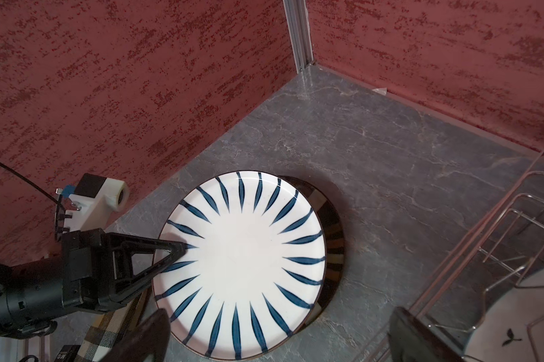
<question>If the dish rack seen at (532,227) were pushed to the left in the image, would it end up nearer the photo's centre?</question>
<answer>Yes</answer>
<question>Suppose the dish rack seen at (532,227) moved straight down the image without any sideways drift. Would it end up in the left half of the frame?</question>
<answer>No</answer>
